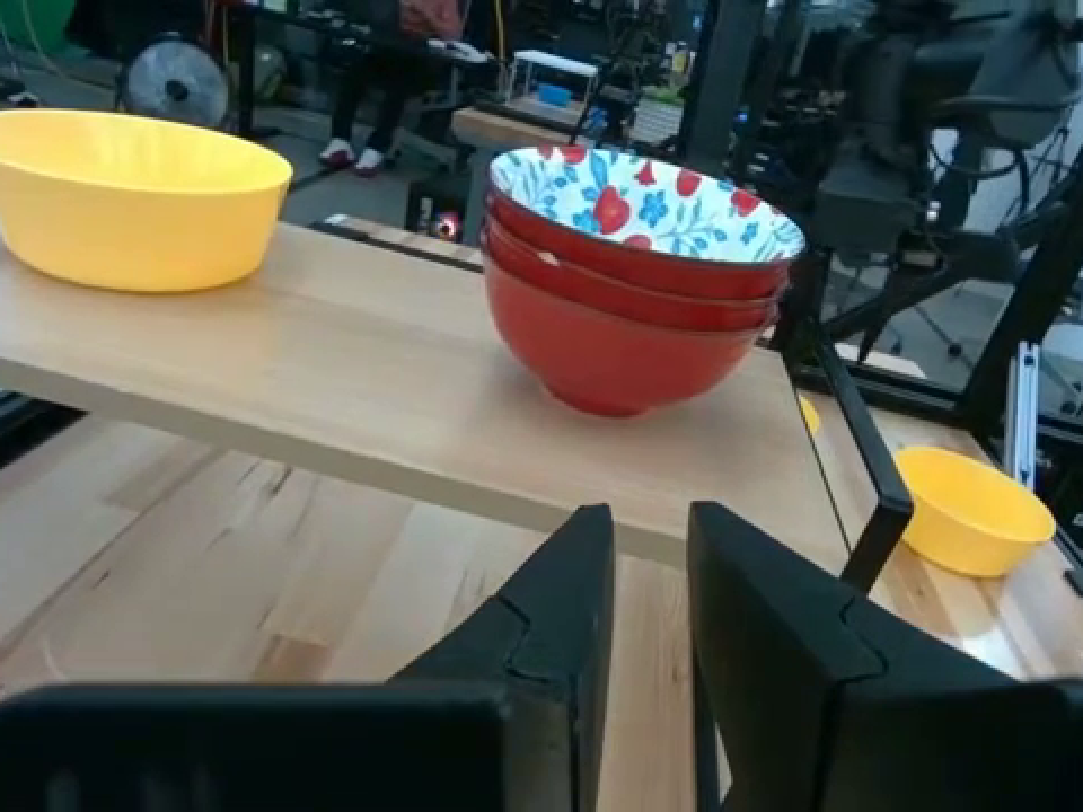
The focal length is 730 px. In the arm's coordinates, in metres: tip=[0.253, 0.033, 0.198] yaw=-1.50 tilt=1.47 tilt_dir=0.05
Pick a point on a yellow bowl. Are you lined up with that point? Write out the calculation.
Yellow bowl: at (136, 201)
Spot straight below the gripper: below the image
Gap right in the image ≈ -0.175 m
Gap up in the image ≈ 0.179 m
Image right, in the arm's axes = (cos(yaw), sin(yaw)) = (cos(-1.50), sin(-1.50)) = (0.071, -0.997)
Image up, in the arm's axes = (-sin(yaw), cos(yaw)) = (0.997, 0.071)
Move = gap right * image right + gap up * image up = -0.175 * (0.071, -0.997) + 0.179 * (0.997, 0.071) = (0.166, 0.187) m
Target = tip + move = (0.253, 0.033) + (0.166, 0.187) = (0.419, 0.220) m
Distance to move = sqrt(0.166^2 + 0.187^2) = 0.250 m
Lined up (within 0.02 m)? 0.250 >= 0.02, so no
